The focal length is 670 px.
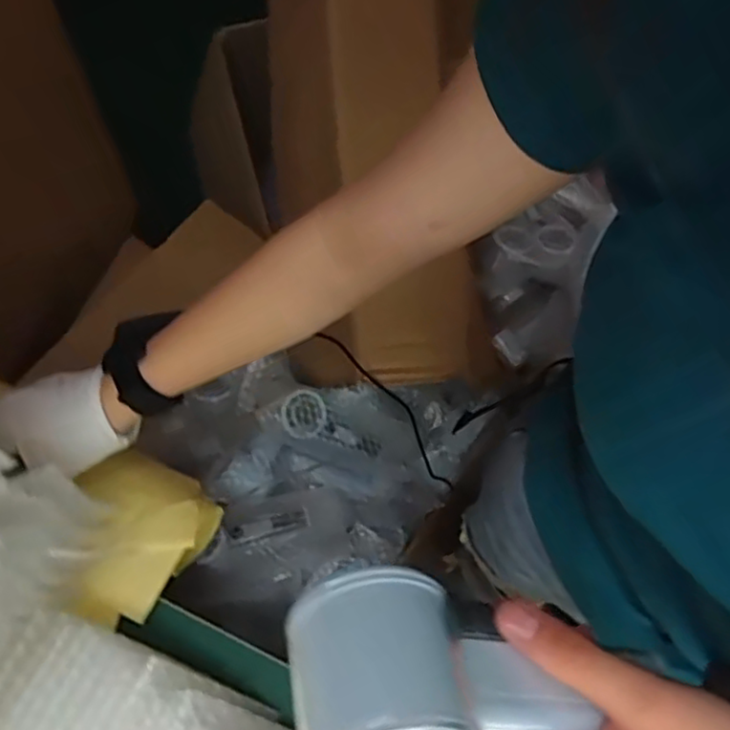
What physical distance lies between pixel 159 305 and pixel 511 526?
0.684m

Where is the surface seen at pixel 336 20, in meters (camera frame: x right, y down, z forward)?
(-0.031, -0.385, 0.747)

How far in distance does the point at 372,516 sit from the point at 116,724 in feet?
1.505

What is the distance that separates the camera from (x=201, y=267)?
1.019 meters

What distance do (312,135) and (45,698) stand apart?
73.7 cm

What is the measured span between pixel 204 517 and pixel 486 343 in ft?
1.172

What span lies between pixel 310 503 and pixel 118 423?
0.363 meters

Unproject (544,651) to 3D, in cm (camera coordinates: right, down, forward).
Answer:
(6.3, 10.0, 23.5)

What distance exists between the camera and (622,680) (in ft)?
0.743

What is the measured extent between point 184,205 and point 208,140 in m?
0.106

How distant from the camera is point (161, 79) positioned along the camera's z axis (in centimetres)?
88.8

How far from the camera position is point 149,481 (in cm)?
54.7

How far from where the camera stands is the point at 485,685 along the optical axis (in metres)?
0.231

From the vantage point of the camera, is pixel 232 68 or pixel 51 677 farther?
pixel 232 68

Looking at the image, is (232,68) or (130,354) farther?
(232,68)

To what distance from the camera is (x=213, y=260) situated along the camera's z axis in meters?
1.026

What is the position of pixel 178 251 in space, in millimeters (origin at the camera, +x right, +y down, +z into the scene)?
(-275, -166, 984)

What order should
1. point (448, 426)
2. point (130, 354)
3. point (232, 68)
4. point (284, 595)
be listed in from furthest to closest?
point (232, 68)
point (448, 426)
point (284, 595)
point (130, 354)

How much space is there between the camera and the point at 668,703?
221 mm

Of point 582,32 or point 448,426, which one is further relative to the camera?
point 448,426

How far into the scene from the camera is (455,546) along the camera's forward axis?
2.820ft

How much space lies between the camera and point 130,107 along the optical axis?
860 mm

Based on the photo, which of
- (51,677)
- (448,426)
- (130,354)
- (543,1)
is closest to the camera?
(543,1)
